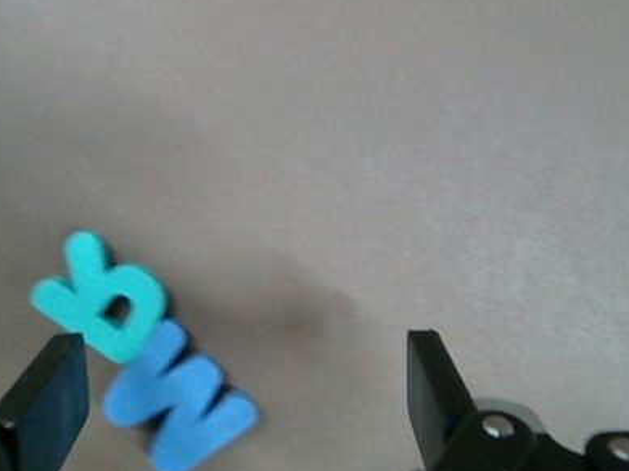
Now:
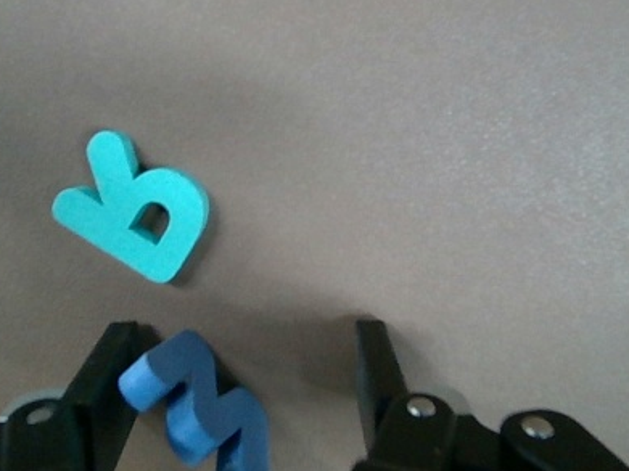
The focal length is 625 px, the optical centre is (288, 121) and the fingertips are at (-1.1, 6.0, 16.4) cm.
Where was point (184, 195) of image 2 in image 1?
[146, 288]
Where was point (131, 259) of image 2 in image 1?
[96, 343]
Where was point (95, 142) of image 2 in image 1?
[73, 238]
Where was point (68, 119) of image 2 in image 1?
[50, 215]
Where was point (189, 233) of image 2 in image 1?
[147, 322]
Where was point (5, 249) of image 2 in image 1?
out of view
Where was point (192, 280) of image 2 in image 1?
[148, 364]
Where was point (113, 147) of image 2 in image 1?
[89, 244]
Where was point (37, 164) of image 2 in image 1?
[20, 254]
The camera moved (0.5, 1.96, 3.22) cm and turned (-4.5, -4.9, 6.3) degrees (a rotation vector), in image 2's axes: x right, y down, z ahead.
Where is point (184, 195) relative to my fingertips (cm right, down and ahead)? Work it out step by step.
Same point in image 1: (146, 288)
Lens distortion: small
Without the rotation = (146, 288) rotated by (4.5, 4.9, -6.3) degrees = (219, 246)
Shift in y = 246 - 195 = 51 px
Pixels from centre = 246 - 121 = 125 px
Depth = (focal length · move down - pixels from centre · move ahead) / shift = (625 · 1.96 - 125 · 3.22) / 51 = (1225 - 402.5) / 51 = 822.5 / 51 = 16.1 cm
Right of the camera = (x - centre x) · depth / focal length = (184 - 288) · 16.1 / 625 = -2.7 cm
Down from the camera = (y - centre y) · depth / focal length = (195 - 121) · 16.1 / 625 = 1.9 cm
Offset = (right, down, depth) - fingertips = (-2.7, 1.9, 16.1) - (-1.1, 6.0, 16.4) = (-1.6, -4.1, -0.3) cm
Between the fingers? no
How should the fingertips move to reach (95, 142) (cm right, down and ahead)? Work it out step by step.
Same point in image 1: (73, 238)
Lens distortion: small
Without the rotation = (73, 238) rotated by (4.5, 4.9, -6.3) degrees = (144, 205)
Shift in y = 205 - 142 = 63 px
Pixels from centre = 205 - 121 = 84 px
Depth = (focal length · move down - pixels from centre · move ahead) / shift = (625 · 1.96 - 84 · 3.22) / 63 = (1225 - 270.48) / 63 = 954.52 / 63 = 15.2 cm
Right of the camera = (x - centre x) · depth / focal length = (95 - 288) · 15.2 / 625 = -4.7 cm
Down from the camera = (y - centre y) · depth / focal length = (142 - 121) · 15.2 / 625 = 0.5 cm
Offset = (right, down, depth) - fingertips = (-4.7, 0.5, 15.2) - (-1.1, 6.0, 16.4) = (-3.6, -5.5, -1.2) cm
Between the fingers? no
